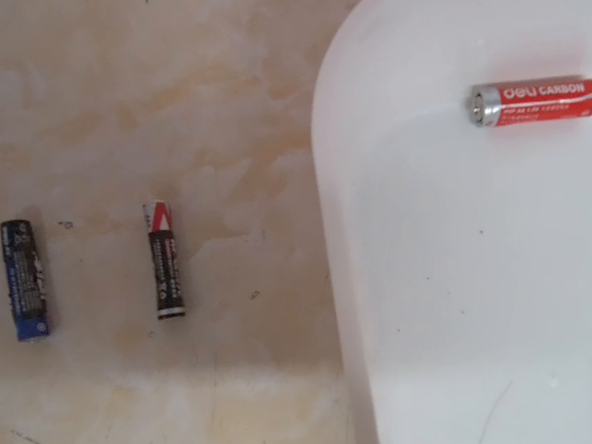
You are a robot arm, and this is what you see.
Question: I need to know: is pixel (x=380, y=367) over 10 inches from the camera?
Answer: no

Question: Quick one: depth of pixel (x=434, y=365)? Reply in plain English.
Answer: About 6.7 inches from the camera.

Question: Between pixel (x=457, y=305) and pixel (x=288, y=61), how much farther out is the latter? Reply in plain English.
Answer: Estimated 1.1 inches.

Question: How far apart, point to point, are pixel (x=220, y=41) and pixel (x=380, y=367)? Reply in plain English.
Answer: My estimate is 5.6 inches.

